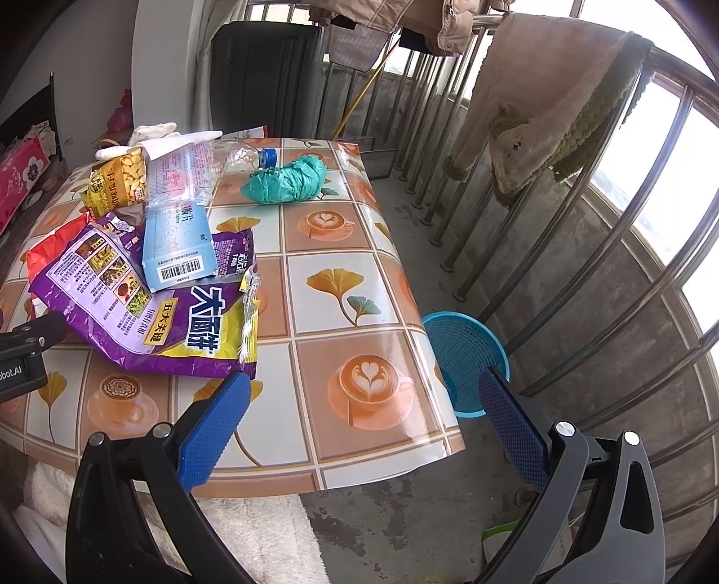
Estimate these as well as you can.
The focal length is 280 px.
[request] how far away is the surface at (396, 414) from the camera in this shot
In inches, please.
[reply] 7.1 in
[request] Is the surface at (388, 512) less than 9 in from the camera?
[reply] no
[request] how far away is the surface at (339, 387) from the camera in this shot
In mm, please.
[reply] 186 mm
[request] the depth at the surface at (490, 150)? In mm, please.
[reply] 647 mm
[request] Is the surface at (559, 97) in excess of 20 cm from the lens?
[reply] yes
